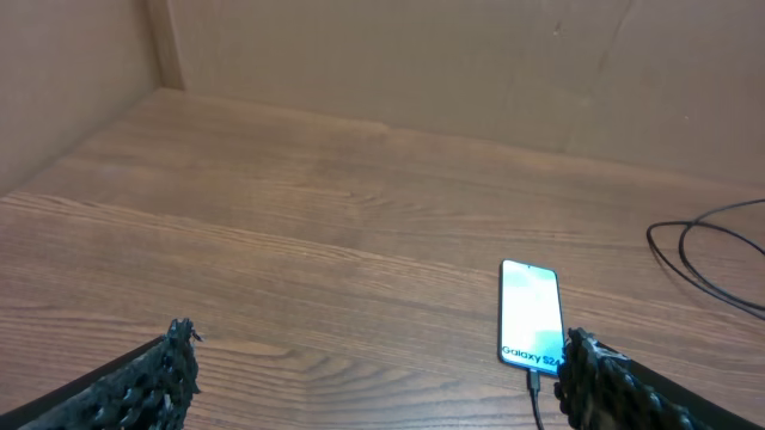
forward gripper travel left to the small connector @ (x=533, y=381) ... 22.4 centimetres.
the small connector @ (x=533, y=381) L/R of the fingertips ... Right.
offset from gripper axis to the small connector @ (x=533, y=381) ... 16.2 centimetres right, 27.1 centimetres down.
